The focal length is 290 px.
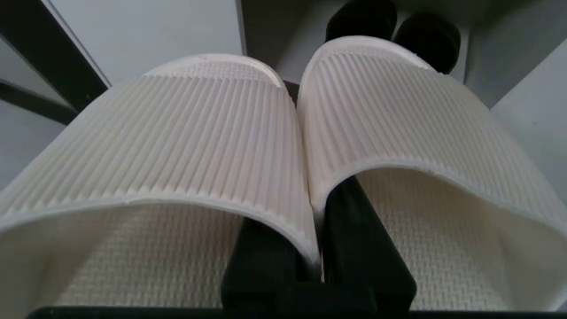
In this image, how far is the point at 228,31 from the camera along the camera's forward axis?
36.1cm

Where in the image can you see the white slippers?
(221, 115)

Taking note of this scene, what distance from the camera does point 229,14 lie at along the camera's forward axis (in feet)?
1.13

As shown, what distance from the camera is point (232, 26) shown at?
354 millimetres

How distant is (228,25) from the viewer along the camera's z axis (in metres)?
0.35
